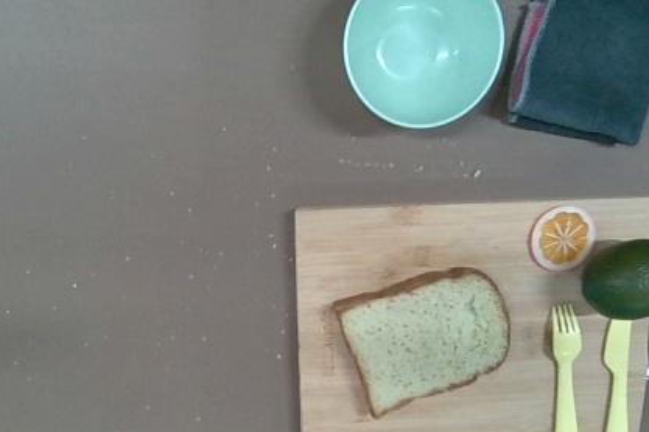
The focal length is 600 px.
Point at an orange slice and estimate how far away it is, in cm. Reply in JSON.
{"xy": [564, 235], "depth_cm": 51.8}
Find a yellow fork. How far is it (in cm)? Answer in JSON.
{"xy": [567, 342], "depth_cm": 53.8}
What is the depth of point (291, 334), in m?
0.56
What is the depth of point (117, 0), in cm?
47.8
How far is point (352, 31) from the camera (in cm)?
45.7
